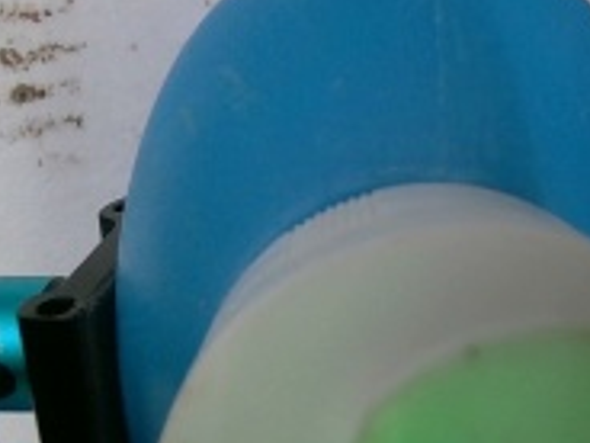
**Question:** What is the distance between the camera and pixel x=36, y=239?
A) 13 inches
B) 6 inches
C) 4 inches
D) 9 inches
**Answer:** D

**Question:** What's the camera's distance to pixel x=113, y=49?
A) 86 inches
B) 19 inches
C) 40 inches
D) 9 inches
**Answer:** D

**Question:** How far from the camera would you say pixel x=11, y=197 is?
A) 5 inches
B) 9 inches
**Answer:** B

